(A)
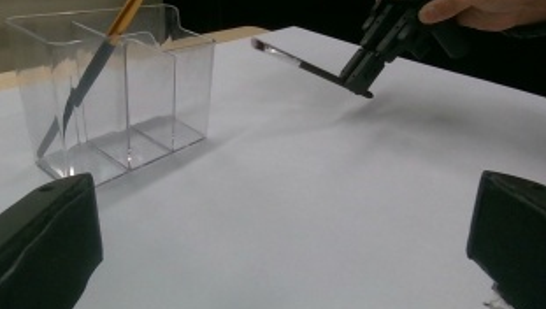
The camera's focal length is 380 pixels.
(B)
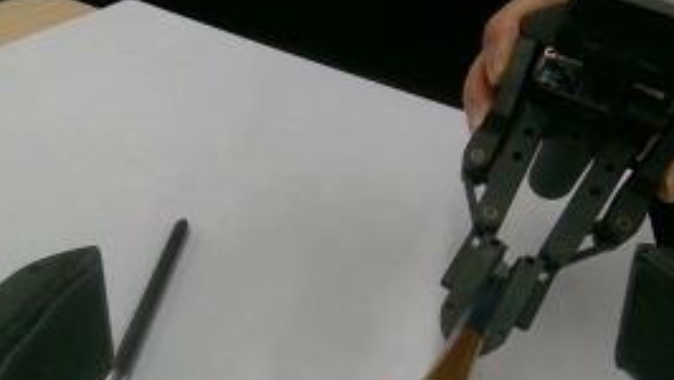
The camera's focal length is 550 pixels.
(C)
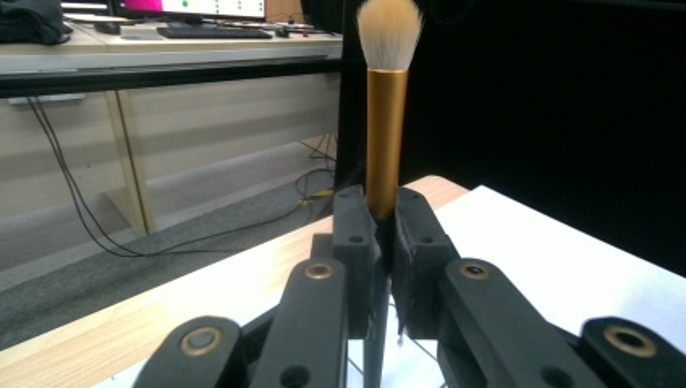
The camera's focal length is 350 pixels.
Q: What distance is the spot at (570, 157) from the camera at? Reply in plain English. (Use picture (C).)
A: Along the camera's viewing axis, the spot at (570, 157) is 1.074 meters out.
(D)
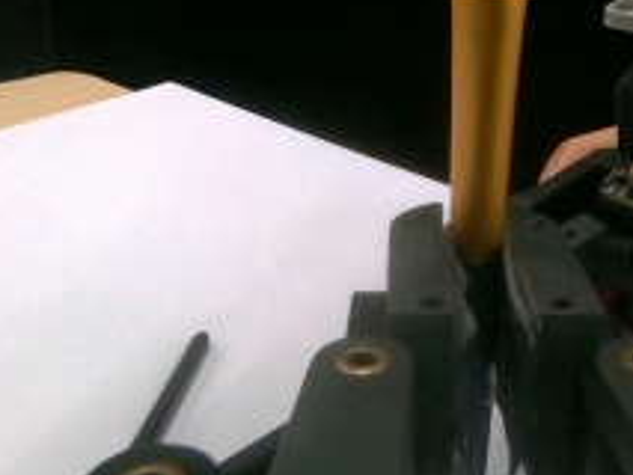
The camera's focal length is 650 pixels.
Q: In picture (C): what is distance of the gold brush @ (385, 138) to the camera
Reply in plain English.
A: The gold brush @ (385, 138) appears at a camera distance of 0.085 meters.
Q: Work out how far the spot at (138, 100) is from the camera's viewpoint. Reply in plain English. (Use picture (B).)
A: The spot at (138, 100) has a depth from the camera of 0.392 meters.
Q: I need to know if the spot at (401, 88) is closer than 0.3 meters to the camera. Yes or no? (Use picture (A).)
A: No
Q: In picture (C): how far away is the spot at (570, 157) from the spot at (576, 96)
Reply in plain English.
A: The distance from the spot at (576, 96) to the spot at (570, 157) is 0.184 meters.
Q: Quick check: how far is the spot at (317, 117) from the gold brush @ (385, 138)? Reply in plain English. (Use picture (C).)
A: As the crow flies, the spot at (317, 117) to the gold brush @ (385, 138) is 1.831 meters.
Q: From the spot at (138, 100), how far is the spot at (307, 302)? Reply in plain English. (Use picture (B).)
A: As the crow flies, the spot at (138, 100) to the spot at (307, 302) is 0.213 meters.
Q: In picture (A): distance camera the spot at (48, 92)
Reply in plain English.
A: The spot at (48, 92) appears at a camera distance of 0.210 meters.
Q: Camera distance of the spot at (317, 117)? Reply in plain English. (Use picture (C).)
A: The camera sees the spot at (317, 117) at a depth of 1.867 meters.
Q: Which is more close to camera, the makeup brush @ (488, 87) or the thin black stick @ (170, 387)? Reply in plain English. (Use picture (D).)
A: Comparing the makeup brush @ (488, 87) and the thin black stick @ (170, 387), the smaller distance from the camera belongs to the makeup brush.
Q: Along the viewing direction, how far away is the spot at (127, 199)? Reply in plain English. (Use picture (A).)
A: The distance between the lens and the spot at (127, 199) is 0.247 meters.
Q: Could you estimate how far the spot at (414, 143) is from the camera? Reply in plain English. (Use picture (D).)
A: The distance from the camera to the spot at (414, 143) comes out to 1.152 meters.
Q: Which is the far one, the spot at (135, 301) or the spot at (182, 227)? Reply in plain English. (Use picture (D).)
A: For the spot at (135, 301) versus the spot at (182, 227), the deeper object is the spot at (182, 227).
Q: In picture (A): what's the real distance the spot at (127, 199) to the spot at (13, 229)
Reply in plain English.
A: The vector from the spot at (127, 199) to the spot at (13, 229) has a length of 0.195 meters.
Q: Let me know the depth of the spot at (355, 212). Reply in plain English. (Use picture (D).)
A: Relative to the camera, the spot at (355, 212) sits at a depth of 0.444 meters.
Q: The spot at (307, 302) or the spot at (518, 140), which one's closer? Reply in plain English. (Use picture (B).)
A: In the comparison between the spot at (518, 140) and the spot at (307, 302), the closer to the camera is the spot at (518, 140).
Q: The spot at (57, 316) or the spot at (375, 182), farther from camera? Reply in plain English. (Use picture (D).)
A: Comparing how far the spot at (57, 316) and the spot at (375, 182) are from the camera, the farther is the spot at (375, 182).
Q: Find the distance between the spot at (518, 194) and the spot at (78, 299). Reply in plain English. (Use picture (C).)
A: As the crow flies, the spot at (518, 194) to the spot at (78, 299) is 1.557 meters.
